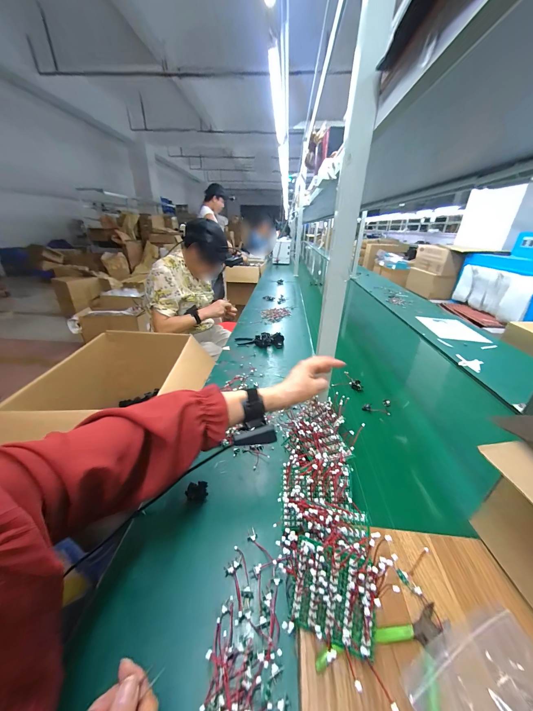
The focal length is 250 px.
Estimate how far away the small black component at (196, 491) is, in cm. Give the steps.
Endpoints: (198, 481), (198, 504)
Physical size ≈ 4.0 cm
Size in the image = 504 - 481 = 23 px
Depth = focal length × physical size / size in the image = 250 × 4.0 / 23 = 43.5 cm
